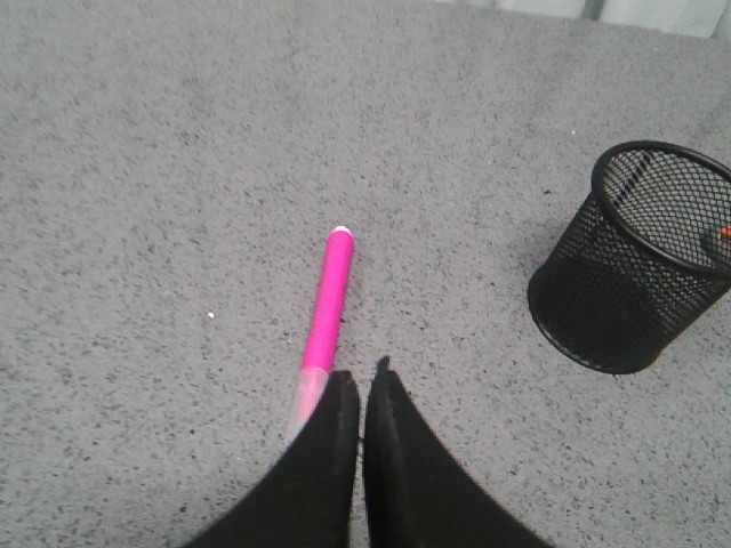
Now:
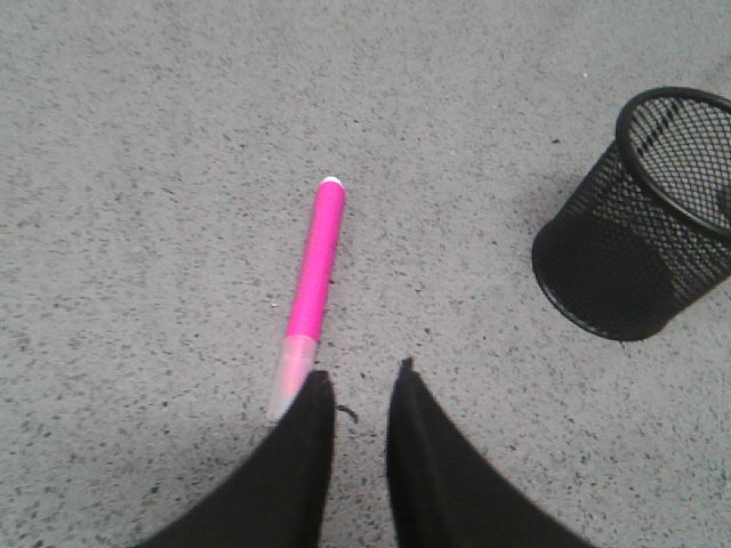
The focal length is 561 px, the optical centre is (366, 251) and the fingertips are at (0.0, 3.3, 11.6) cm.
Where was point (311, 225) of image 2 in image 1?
[323, 270]
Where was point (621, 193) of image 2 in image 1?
[607, 236]
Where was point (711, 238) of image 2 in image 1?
[684, 272]
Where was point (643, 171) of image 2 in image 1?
[619, 216]
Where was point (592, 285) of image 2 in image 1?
[583, 321]
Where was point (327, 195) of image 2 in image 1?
[337, 243]
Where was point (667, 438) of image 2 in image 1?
[661, 465]
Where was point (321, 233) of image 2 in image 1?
[332, 276]
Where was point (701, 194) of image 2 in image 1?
[679, 236]
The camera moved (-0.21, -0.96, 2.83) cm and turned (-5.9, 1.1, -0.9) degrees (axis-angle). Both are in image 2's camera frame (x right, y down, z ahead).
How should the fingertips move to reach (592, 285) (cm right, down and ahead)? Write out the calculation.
In image 1: (583, 321)
Lens distortion: small
Without the rotation = (583, 321) rotated by (5.9, -1.1, 0.9) degrees = (568, 266)
Disparity in x = 568 - 592 = -24 px
Pixels from centre = 568 - 366 = 202 px
Depth = (focal length × move right - pixels from centre × move ahead) / disparity = (561 × (-0.21) - 202 × 2.83) / (-24) = (-117.81 - 571.66) / (-24) = -689.47 / (-24) = 28.7 cm
Right of the camera = (x - centre x) × depth / focal length = (592 - 366) × 28.7 / 561 = 11.6 cm
Down from the camera = (y - centre y) × depth / focal length = (285 - 251) × 28.7 / 561 = 1.7 cm
From the fingertips = (right, down, depth) - fingertips = (11.6, 1.7, 28.7) - (0.0, 3.3, 11.6) = (11.6, -1.6, 17.1) cm
If I closed now, would that point be between the fingertips? no
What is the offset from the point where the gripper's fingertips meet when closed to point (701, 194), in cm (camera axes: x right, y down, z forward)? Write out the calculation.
In image 1: (679, 236)
Lens distortion: small
Without the rotation = (679, 236) rotated by (5.9, -1.1, 0.9) degrees = (668, 183)
Disparity in x = 668 - 701 = -33 px
Pixels from centre = 668 - 366 = 302 px
Depth = (focal length × move right - pixels from centre × move ahead) / disparity = (561 × (-0.21) - 302 × 2.83) / (-33) = (-117.81 - 854.66) / (-33) = -972.47 / (-33) = 29.5 cm
Right of the camera ≈ 17.4 cm
Down from the camera ≈ -2.9 cm
From the fingertips = (right, down, depth) - fingertips = (17.4, -2.9, 29.5) - (0.0, 3.3, 11.6) = (17.4, -6.2, 17.9) cm
If I closed now, would that point be between the fingertips? no
